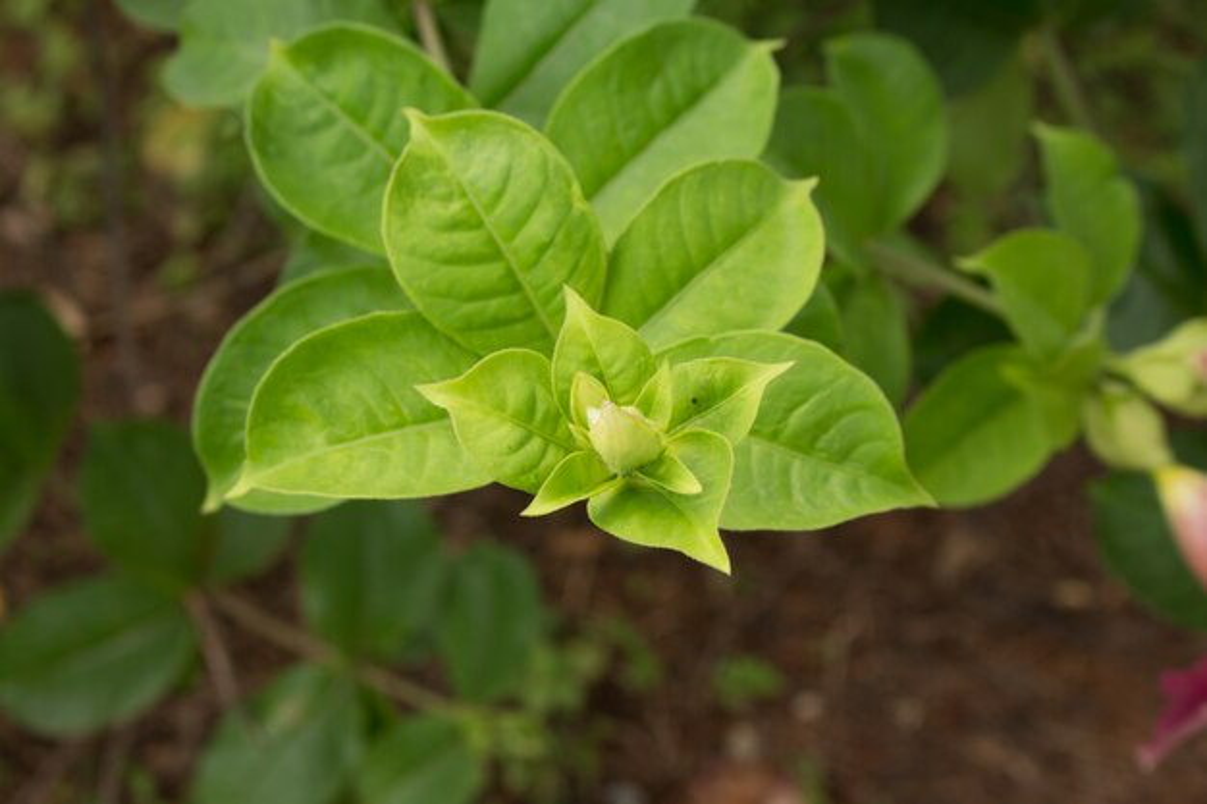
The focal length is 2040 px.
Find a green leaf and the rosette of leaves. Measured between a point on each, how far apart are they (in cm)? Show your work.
Green leaf: at (810, 440), depth ≈ 45.4 cm
Rosette of leaves: at (548, 301), depth ≈ 45.4 cm
Offset across the image ≈ 6.6 cm
Depth offset = 45.4 - 45.4 = 0.0 cm
Total distance = √(offset across the image² + depth offset²) = √(6.6² + 0.0²) = 6.6 cm
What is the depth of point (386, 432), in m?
0.446
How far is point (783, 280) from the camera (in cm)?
46.4
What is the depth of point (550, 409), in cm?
43.6
